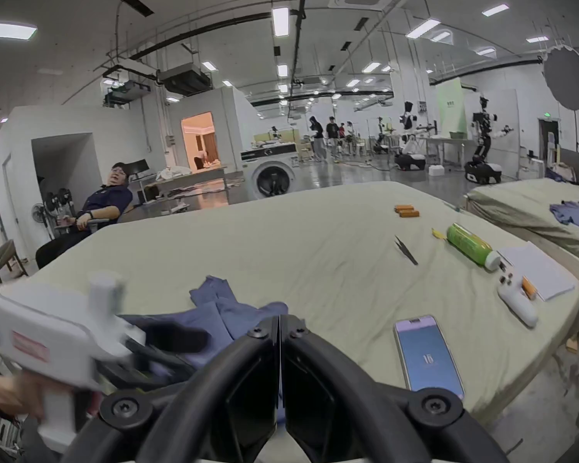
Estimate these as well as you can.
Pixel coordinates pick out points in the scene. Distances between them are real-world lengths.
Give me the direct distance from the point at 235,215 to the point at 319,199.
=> about 0.40 metres
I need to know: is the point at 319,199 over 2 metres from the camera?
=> nope
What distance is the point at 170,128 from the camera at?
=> about 6.16 metres
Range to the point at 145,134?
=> about 5.59 metres
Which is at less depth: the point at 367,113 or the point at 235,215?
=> the point at 235,215
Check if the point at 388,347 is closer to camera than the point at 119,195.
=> yep
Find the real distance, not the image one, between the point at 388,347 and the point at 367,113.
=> about 8.89 metres
